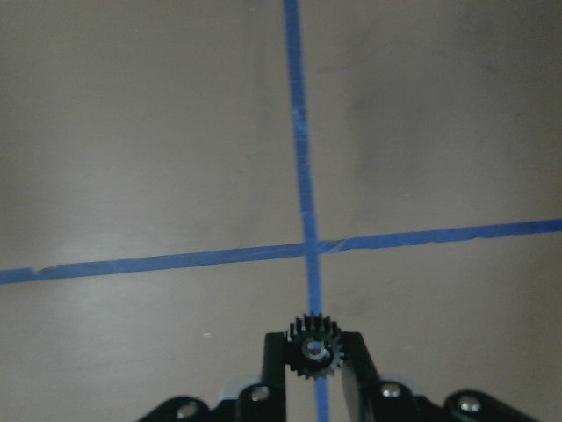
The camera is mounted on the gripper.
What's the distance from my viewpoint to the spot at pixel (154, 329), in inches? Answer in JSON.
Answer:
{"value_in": 11.6}
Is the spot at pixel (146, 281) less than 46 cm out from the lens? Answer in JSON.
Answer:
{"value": true}
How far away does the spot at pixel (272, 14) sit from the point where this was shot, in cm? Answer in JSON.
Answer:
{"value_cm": 25.4}
